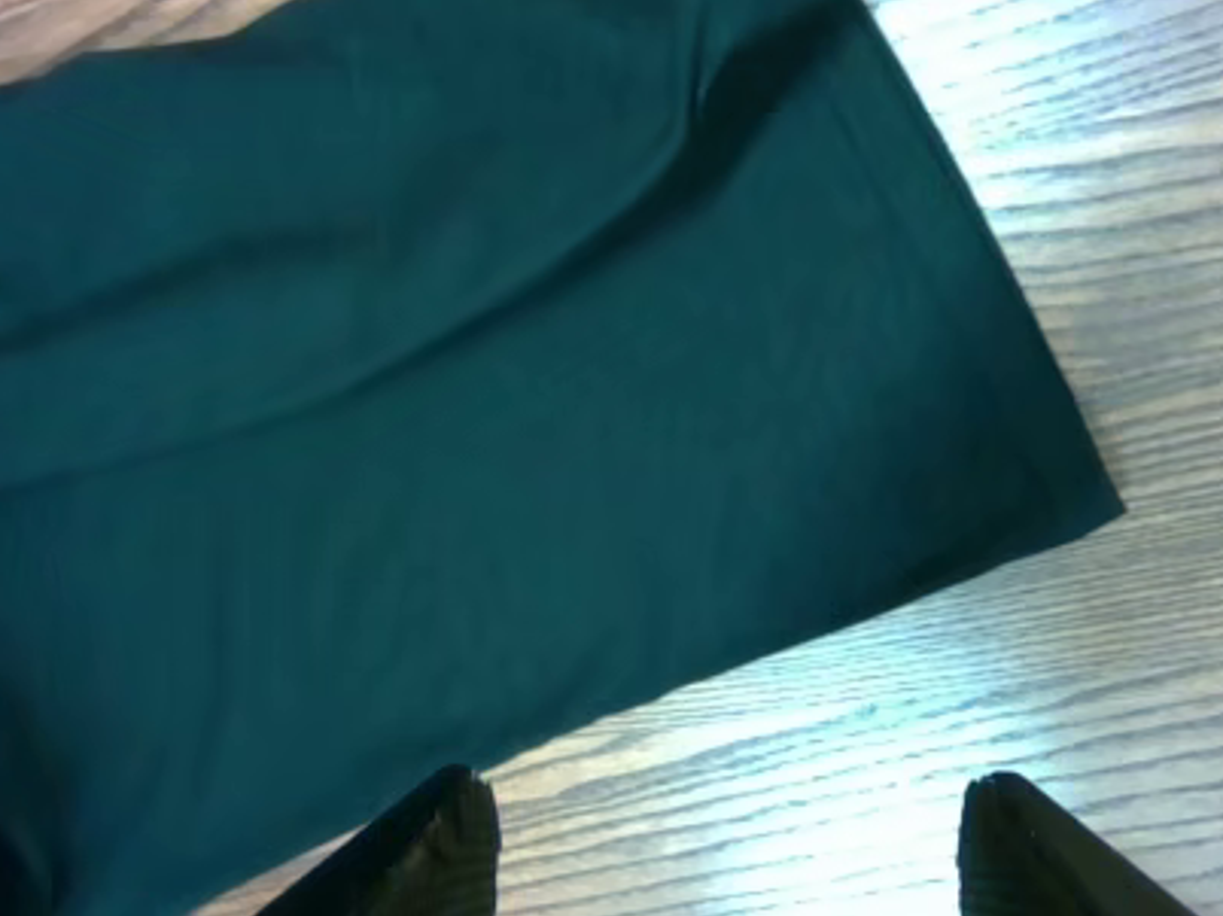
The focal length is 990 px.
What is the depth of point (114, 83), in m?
0.315
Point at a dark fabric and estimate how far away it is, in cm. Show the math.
Location: (406, 360)
Endpoints: (137, 52), (475, 761)
Size in pixels = √((475 − 137)² + (761 − 52)²) = 785 px
Physical size ≈ 26.3 cm
Depth = focal length × physical size / size in pixels = 990 × 26.3 / 785 = 33.2 cm
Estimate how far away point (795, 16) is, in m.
0.278
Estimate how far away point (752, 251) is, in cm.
29.7
